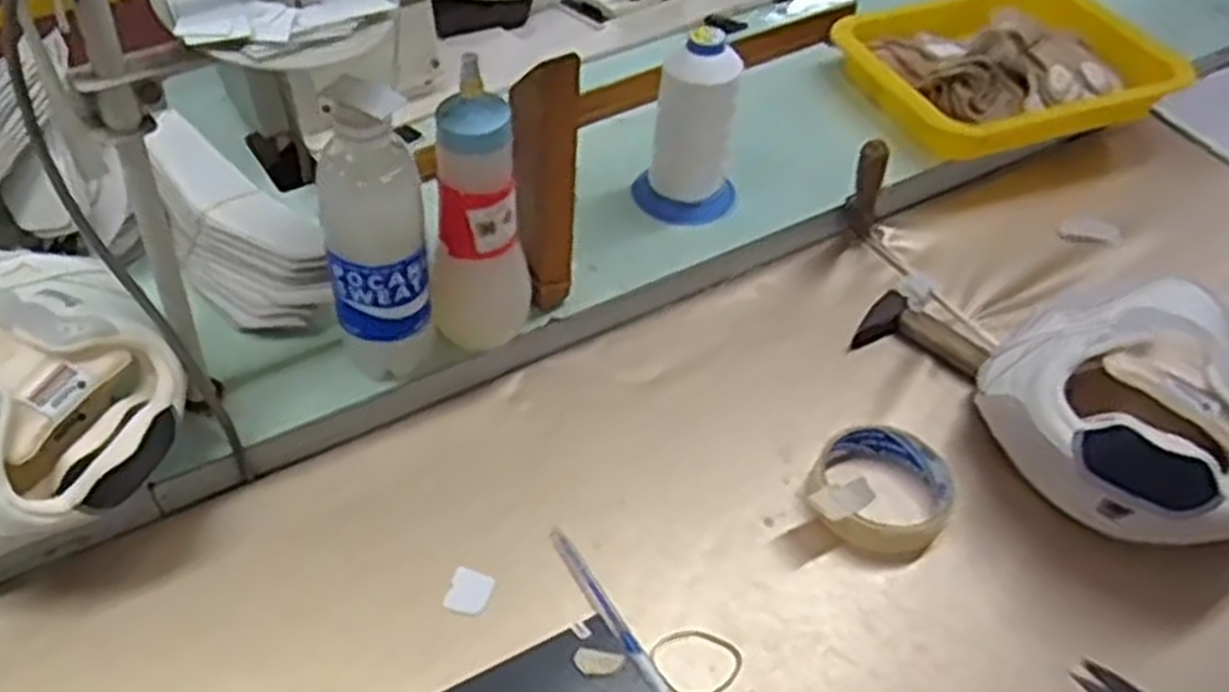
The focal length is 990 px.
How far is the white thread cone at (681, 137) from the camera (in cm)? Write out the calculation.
Endpoints: (719, 29), (671, 224)
True size ≈ 15.1 cm
Apparent size = √((719 - 671)² + (224 - 29)²) = 201 px
Depth = focal length × true size / apparent size = 990 × 15.1 / 201 = 74.4 cm
